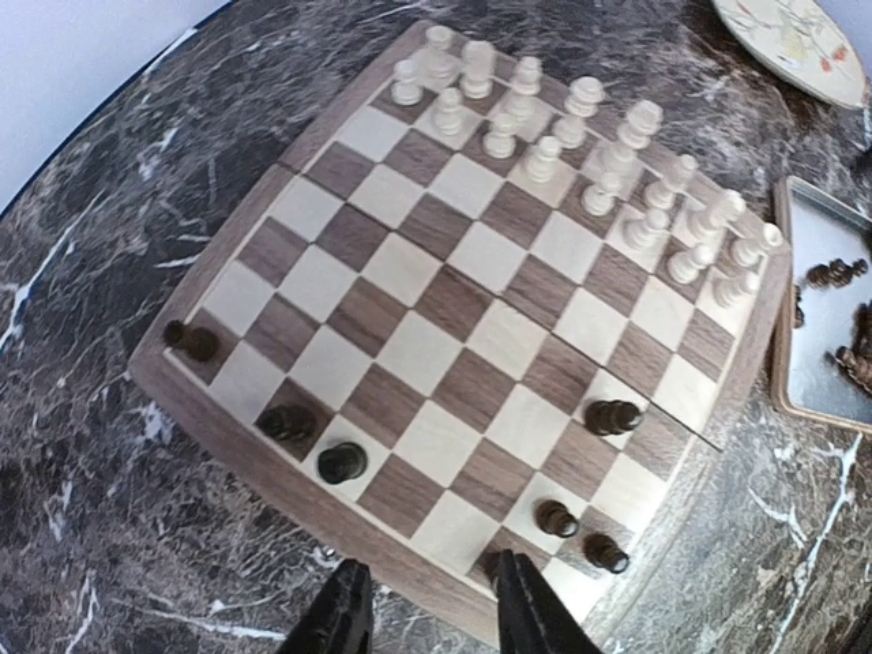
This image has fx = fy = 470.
In the end effector's own frame, reaching the grey rectangular tray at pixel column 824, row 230 takes a move of 11.8 inches to the right, 2.0 inches up and 8.0 inches forward.
In the end effector's own frame, reaching the board at pixel column 403, row 289 takes a move of 0.5 inches to the left, 0.5 inches up and 5.9 inches forward.
The left-right offset of the dark pawn at pixel column 195, row 341 with respect to the end effector is 4.3 inches to the left.
